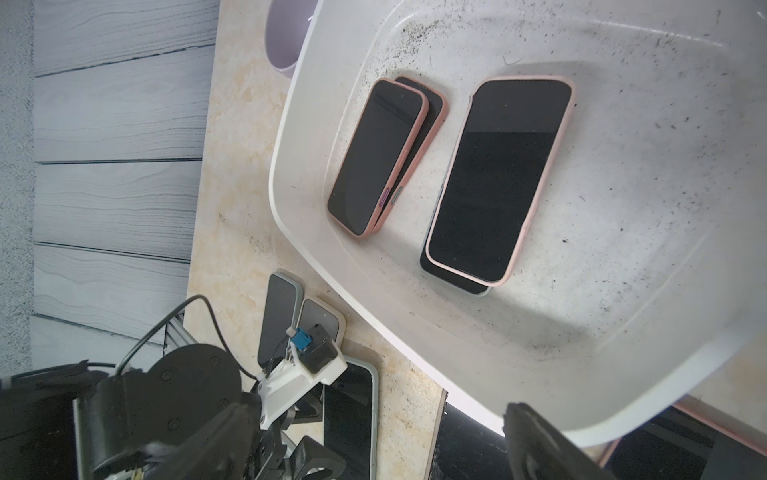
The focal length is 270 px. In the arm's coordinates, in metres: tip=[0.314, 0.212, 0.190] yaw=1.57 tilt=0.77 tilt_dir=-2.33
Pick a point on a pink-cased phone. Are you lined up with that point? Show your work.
Pink-cased phone: at (565, 81)
Where the gripper would land, going straight down: (494, 321)
Offset right in the image: about 0.056 m
Offset up in the image: about 0.173 m
Image right, in the arm's axes = (cos(yaw), sin(yaw)) = (cos(1.57), sin(1.57)) = (0.001, 1.000)
Image up, in the arm's axes = (-sin(yaw), cos(yaw)) = (-1.000, 0.001)
Move = offset right * image right + offset up * image up = 0.056 * (0.001, 1.000) + 0.173 * (-1.000, 0.001) = (-0.173, 0.056) m
Goal = tip + move = (0.314, 0.212) + (-0.173, 0.056) = (0.141, 0.268) m
Distance to move = sqrt((-0.173)^2 + 0.056^2) = 0.182 m
Lined up (within 0.02 m)? 0.182 >= 0.02, so no
